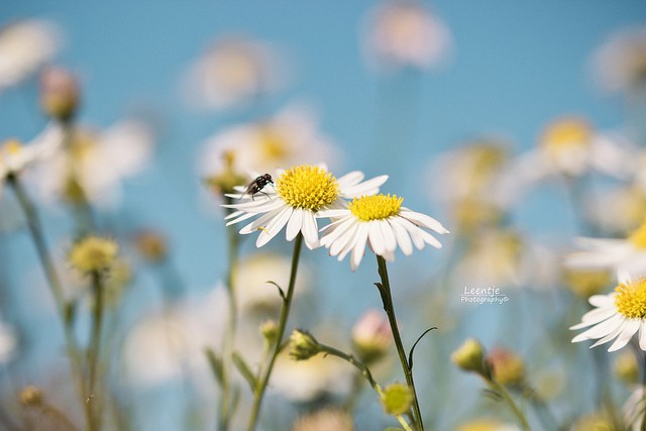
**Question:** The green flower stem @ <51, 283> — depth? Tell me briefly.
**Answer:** I'd estimate 20.1 cm.

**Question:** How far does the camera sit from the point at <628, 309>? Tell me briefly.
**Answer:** 15.2 cm or so.

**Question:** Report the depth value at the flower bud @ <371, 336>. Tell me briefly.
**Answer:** About 20.3 cm from the camera.

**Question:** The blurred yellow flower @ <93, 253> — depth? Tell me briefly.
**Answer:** Somewhere near 19.6 cm.

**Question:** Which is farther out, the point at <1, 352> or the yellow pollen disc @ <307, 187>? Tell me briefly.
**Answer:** The farther one is the point at <1, 352>.

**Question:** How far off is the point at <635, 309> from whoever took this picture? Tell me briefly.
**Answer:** Roughly 15.2 cm.

